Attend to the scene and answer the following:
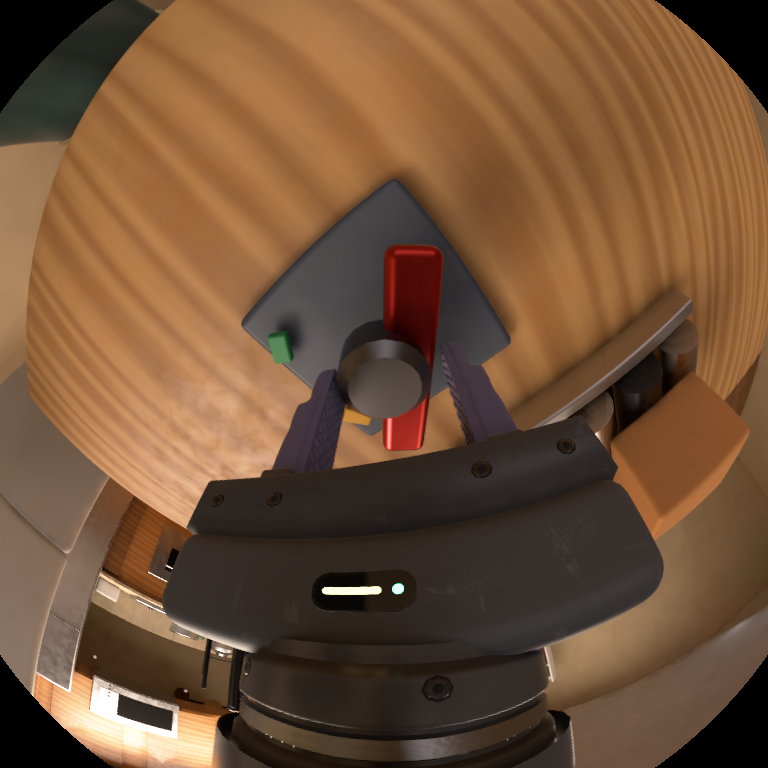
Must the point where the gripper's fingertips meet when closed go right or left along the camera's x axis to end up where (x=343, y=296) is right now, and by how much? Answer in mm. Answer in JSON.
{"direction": "left", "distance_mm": 30}

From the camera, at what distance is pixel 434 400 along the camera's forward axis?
9.77 inches

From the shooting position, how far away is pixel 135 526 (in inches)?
55.98

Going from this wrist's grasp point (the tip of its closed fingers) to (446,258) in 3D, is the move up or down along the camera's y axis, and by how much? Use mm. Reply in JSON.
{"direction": "up", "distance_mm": 74}

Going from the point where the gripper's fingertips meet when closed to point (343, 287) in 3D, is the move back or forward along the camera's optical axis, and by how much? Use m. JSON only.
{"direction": "forward", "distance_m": 0.022}

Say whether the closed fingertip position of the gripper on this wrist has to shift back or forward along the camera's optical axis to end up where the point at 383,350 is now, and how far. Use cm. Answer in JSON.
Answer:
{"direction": "back", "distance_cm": 2.6}

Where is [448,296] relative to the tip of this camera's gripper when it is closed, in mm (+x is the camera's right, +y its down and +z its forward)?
(40, -52, 29)

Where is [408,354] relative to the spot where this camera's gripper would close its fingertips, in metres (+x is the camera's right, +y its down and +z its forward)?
(0.008, -0.007, -0.023)

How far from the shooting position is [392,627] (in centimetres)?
3.3

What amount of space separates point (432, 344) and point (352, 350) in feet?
0.136

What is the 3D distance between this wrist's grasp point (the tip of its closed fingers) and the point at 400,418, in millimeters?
32

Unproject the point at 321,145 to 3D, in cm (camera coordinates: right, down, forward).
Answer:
(-3.9, -15.1, 13.1)

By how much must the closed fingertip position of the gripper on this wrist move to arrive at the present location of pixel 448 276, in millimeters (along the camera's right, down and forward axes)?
(39, -64, 21)

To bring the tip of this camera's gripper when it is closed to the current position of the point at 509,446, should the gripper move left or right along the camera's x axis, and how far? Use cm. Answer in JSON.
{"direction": "right", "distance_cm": 2.5}

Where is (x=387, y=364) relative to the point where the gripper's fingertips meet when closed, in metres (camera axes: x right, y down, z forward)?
(-0.002, -0.002, -0.024)

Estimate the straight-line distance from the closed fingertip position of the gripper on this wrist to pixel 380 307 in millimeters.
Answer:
55

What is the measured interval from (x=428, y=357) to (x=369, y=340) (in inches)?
1.36

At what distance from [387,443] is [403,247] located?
0.119 m

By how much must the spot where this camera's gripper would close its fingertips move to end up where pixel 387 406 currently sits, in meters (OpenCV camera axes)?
(-0.002, 0.018, -0.011)

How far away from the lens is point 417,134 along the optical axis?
13.0 centimetres
